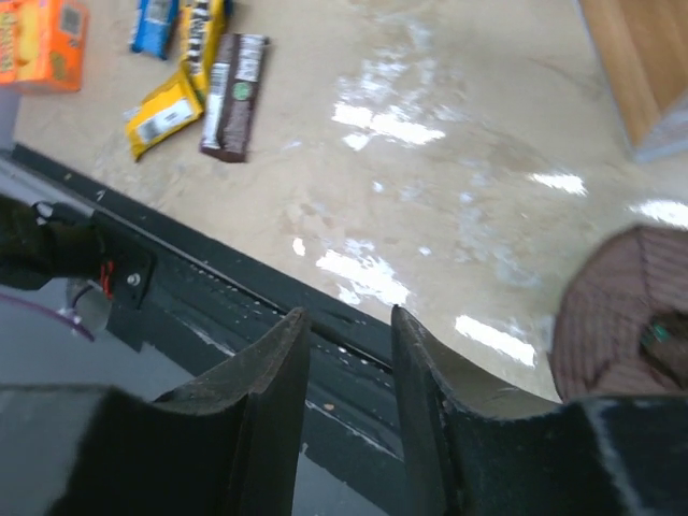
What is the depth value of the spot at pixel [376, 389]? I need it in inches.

roughly 14.6 in

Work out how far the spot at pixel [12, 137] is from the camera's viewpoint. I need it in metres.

roughly 0.630 m

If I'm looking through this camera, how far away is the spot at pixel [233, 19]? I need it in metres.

roughly 0.437 m

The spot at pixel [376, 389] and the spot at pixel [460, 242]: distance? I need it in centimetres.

roughly 14.6 cm

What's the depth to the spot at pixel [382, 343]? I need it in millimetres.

roughly 372 mm

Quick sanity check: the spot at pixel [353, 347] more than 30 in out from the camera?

no

